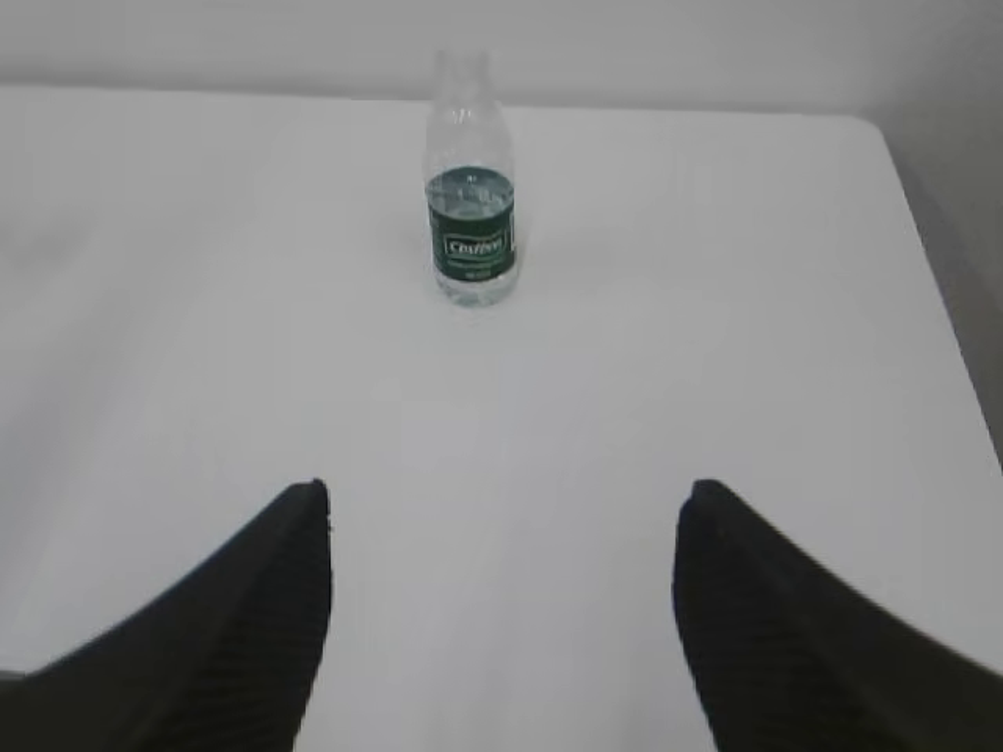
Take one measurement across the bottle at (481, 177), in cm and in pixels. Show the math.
Actual size ≈ 5.5 cm
Edge pixels: (426, 181), (513, 176)
Size in pixels = √((513 - 426)² + (181 - 176)²) = 87 px
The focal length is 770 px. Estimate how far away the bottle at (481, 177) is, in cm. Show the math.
Depth = focal length × actual size / size in pixels = 770 × 5.5 / 87 = 48.7 cm
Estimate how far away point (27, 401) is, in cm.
48.9
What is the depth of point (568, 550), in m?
0.409
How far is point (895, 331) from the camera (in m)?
0.516
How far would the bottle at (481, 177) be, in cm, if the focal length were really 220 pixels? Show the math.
Depth = focal length × actual size / size in pixels = 220 × 5.5 / 87 = 13.9 cm
